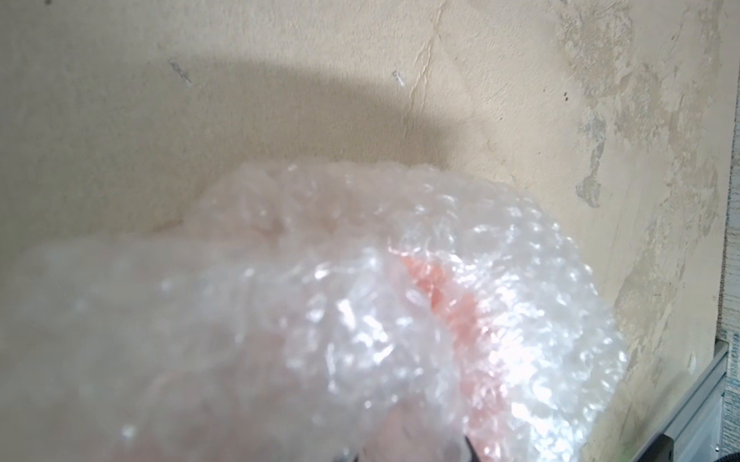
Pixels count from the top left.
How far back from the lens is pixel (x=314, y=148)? Approx. 130mm
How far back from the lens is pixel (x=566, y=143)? Approx. 207mm
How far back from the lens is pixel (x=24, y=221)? Approx. 98mm
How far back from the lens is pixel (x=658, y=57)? Approx. 250mm
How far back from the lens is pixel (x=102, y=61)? Approx. 99mm
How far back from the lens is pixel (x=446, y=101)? Approx. 156mm
